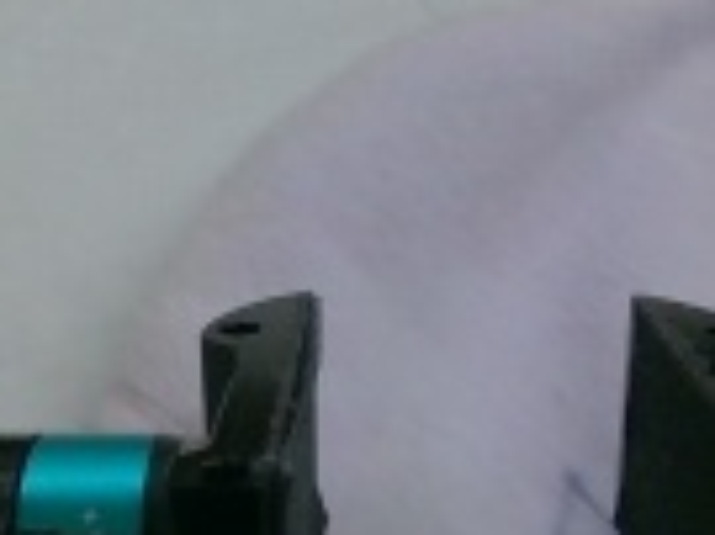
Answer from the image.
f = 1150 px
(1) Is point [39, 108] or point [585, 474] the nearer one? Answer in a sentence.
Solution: Comparing point [39, 108] and point [585, 474], the smaller distance from the camera belongs to point [585, 474].
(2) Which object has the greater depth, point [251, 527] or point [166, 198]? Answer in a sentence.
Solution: In terms of distance to the camera, between point [251, 527] and point [166, 198] the larger belongs to point [166, 198].
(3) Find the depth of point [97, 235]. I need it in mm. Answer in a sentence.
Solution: The estimated depth of point [97, 235] from the camera is 180 mm.
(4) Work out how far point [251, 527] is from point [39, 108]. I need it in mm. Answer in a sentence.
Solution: The direct distance between point [251, 527] and point [39, 108] works out to 139 mm.
